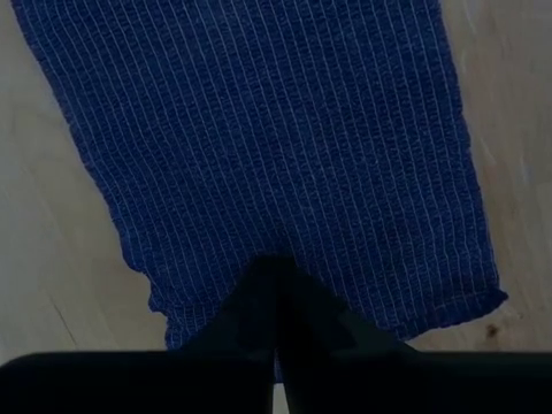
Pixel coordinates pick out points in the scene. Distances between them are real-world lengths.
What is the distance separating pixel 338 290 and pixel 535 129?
0.061 meters

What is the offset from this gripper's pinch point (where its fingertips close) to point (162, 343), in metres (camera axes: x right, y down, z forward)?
(-0.036, 0.023, 0.002)

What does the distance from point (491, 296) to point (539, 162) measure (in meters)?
0.035

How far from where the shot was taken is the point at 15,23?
90 millimetres

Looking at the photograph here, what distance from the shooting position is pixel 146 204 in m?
0.100

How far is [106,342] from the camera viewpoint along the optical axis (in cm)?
11.4

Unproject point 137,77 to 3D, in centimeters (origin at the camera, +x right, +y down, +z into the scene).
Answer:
(-3.4, -3.2, 8.9)

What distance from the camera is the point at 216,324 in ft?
0.212

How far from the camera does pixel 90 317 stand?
11.2cm

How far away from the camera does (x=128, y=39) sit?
0.087 meters

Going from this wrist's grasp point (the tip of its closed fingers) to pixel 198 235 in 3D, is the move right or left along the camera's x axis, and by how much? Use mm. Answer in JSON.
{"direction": "left", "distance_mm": 22}

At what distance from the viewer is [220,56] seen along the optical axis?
87 mm

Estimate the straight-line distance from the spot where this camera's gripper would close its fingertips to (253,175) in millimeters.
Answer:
31

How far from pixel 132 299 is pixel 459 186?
9.4 centimetres

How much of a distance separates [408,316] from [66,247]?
0.099m

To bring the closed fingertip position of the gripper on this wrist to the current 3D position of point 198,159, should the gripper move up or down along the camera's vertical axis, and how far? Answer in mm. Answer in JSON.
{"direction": "up", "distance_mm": 31}

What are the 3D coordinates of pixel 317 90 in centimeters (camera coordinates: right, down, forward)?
(1.0, -2.8, 8.9)

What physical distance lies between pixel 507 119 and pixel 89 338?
13.2 centimetres

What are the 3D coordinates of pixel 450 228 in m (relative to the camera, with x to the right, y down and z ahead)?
(0.044, 0.005, 0.098)

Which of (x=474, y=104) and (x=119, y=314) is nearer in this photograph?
(x=474, y=104)

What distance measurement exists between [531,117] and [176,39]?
8.5 centimetres

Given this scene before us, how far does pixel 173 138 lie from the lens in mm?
93

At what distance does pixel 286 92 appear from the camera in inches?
3.53

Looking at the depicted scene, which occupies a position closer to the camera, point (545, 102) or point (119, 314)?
point (545, 102)
